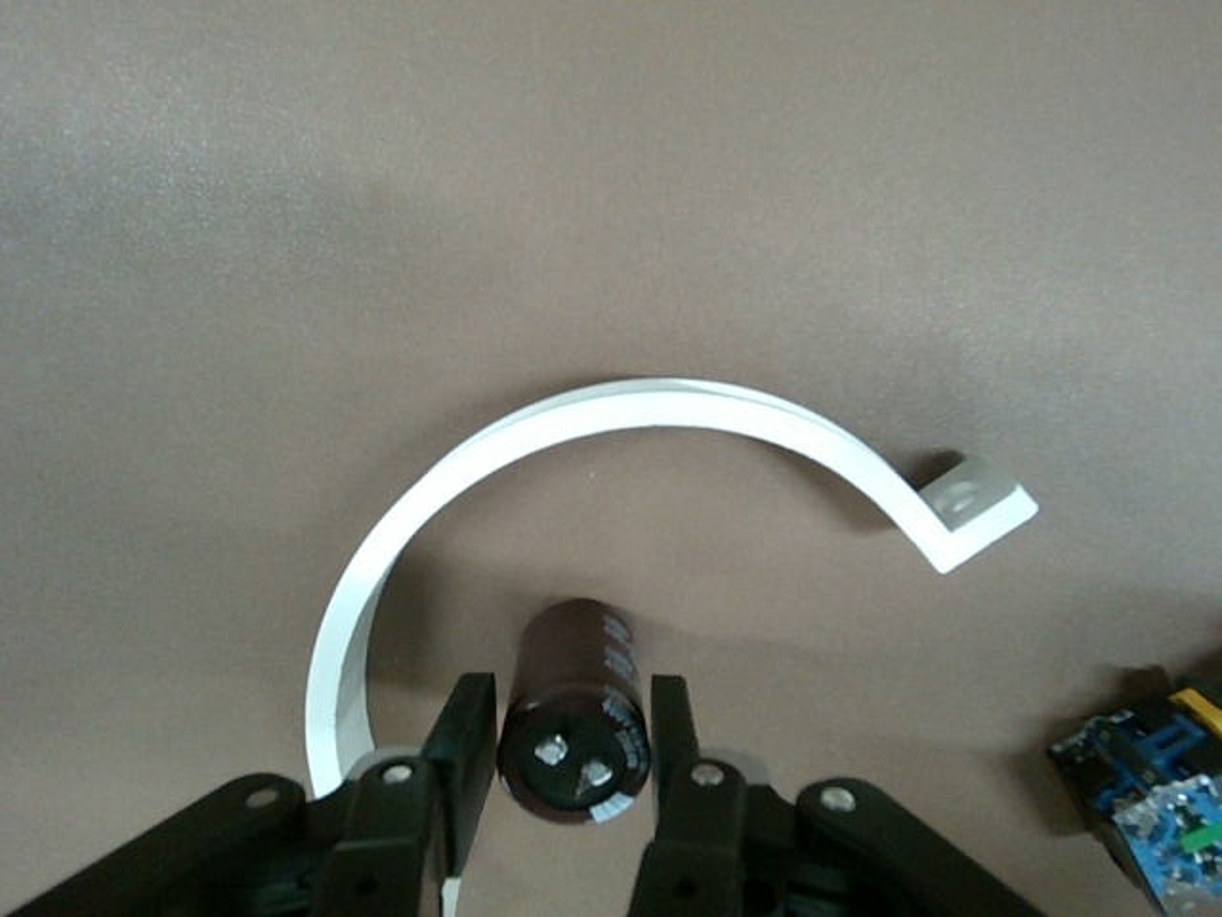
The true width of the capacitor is 2.5 cm.
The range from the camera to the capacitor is 14.0 cm.
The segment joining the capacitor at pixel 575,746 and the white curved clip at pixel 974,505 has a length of 9.8 cm.
